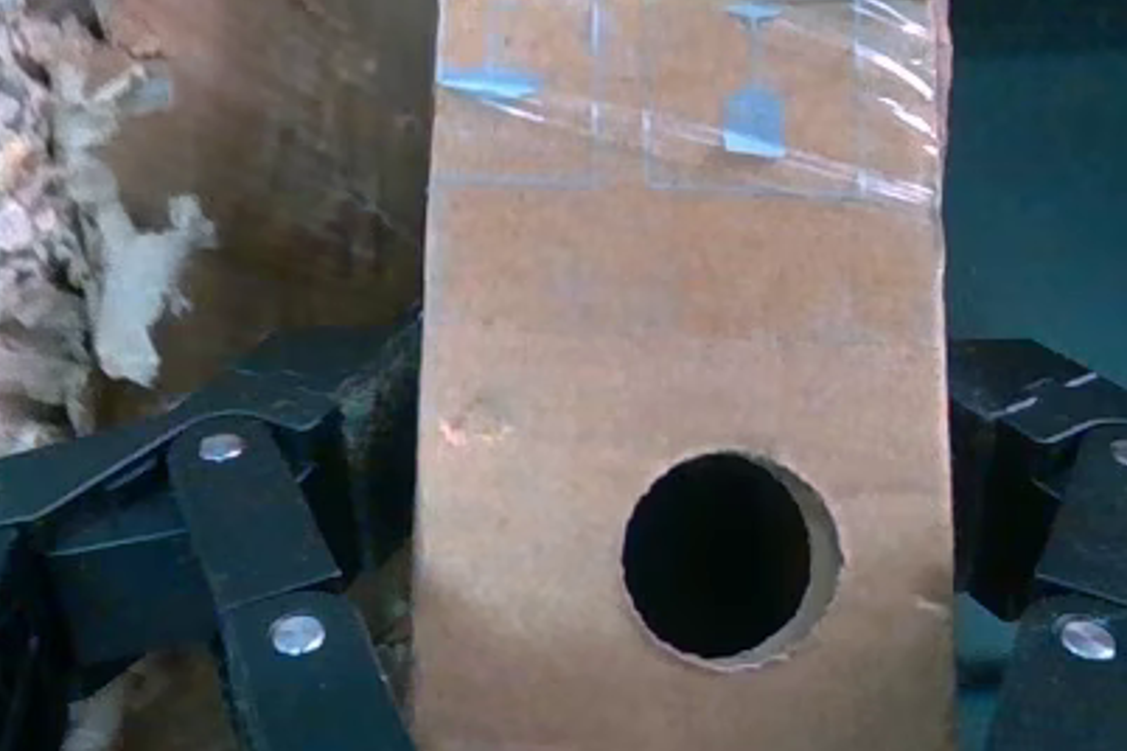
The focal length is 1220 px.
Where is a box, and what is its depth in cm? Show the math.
Position in the image: (604, 390)
Edges: (428, 254), (941, 256)
Apparent size = √((941 − 428)² + (256 − 254)²) = 513 px
Actual size ≈ 5.2 cm
Depth = focal length × actual size / apparent size = 1220 × 5.2 / 513 = 12.4 cm
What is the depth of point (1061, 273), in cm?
28.8
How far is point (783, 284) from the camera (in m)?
0.123
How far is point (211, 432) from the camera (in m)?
0.119
